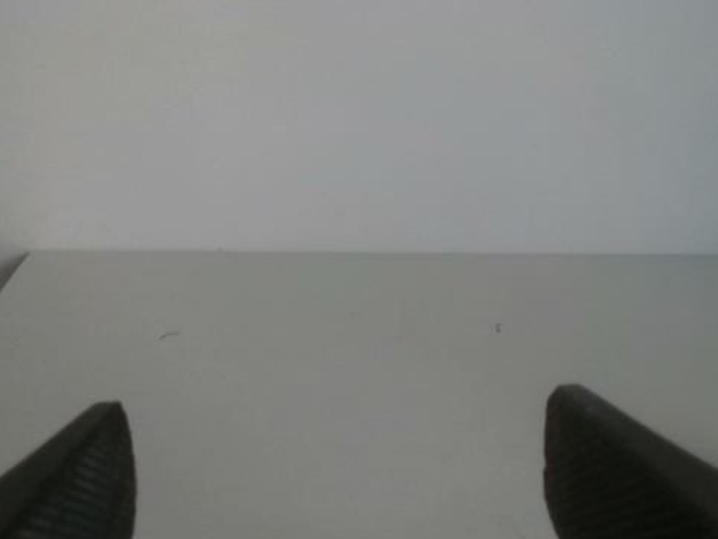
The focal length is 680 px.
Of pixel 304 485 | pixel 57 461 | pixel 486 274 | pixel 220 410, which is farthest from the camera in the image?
pixel 486 274

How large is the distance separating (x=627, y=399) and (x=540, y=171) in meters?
0.241

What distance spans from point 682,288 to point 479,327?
0.230 metres

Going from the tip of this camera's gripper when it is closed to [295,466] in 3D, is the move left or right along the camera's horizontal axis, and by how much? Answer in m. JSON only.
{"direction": "left", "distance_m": 0.035}

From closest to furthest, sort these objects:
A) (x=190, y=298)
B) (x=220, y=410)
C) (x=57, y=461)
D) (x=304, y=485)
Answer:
(x=57, y=461) → (x=304, y=485) → (x=220, y=410) → (x=190, y=298)

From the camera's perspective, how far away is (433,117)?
618mm

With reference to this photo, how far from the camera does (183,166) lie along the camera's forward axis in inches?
24.16

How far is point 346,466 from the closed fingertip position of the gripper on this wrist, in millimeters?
299

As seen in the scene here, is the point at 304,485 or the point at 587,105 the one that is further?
the point at 587,105

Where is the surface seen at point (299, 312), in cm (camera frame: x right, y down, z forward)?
(-5.0, 3.6, 57.5)

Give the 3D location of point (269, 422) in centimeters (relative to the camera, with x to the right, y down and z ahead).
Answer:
(-5.8, 10.0, 43.8)

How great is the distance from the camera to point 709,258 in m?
0.737

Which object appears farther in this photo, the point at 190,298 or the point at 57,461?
the point at 190,298

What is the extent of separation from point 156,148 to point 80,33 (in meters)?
0.112

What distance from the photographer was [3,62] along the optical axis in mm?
557

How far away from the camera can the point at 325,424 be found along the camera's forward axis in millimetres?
441

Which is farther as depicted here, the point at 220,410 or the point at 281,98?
the point at 281,98

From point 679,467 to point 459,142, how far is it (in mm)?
562

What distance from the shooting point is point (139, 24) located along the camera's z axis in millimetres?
556

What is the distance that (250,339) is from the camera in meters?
0.529

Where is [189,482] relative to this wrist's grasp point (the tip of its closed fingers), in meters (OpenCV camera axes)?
(-0.094, 0.091, 0.264)

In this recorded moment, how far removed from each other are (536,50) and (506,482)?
379 mm

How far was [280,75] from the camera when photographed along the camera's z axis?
1.927 feet

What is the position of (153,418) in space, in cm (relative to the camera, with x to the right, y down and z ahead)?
(-13.3, 9.7, 43.4)

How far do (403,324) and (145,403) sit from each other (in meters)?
0.222

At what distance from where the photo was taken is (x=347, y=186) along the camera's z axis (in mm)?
637

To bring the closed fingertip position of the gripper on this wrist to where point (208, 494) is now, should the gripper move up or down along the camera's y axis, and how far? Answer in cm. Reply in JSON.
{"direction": "down", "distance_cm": 9.5}
